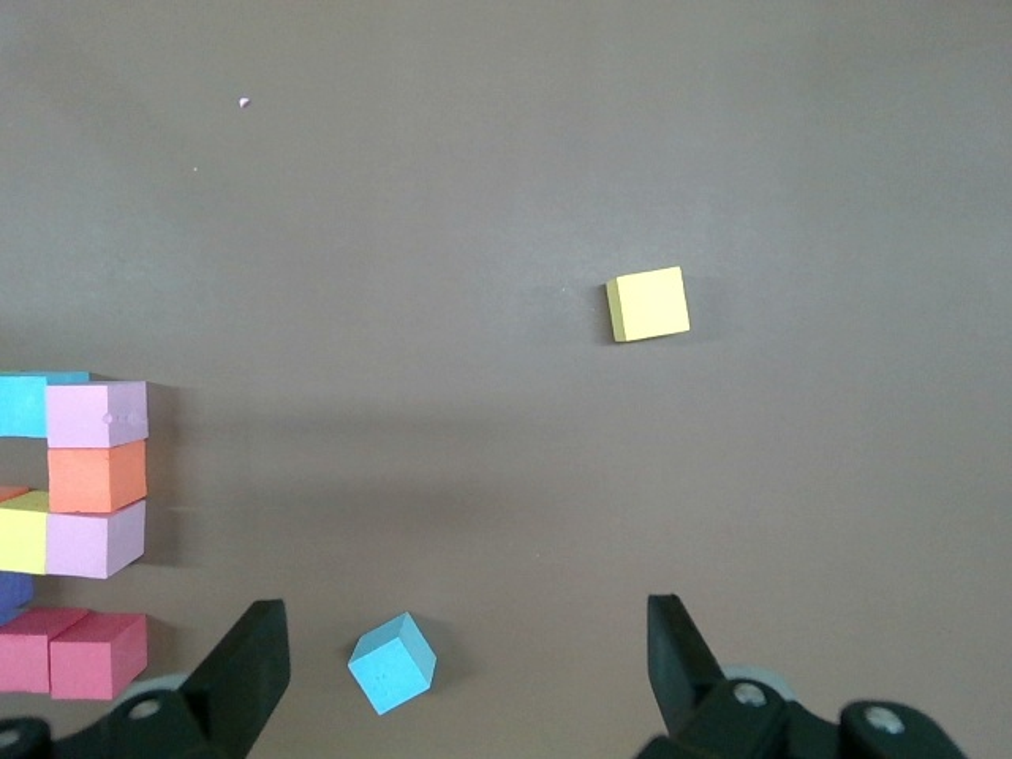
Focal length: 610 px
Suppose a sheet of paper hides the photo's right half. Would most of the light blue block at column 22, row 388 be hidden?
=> No.
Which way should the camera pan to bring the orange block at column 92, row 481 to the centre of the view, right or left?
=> Left.
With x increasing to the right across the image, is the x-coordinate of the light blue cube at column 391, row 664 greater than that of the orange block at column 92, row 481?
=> Yes.
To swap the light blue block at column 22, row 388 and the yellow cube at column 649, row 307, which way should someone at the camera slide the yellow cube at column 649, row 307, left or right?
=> Left.
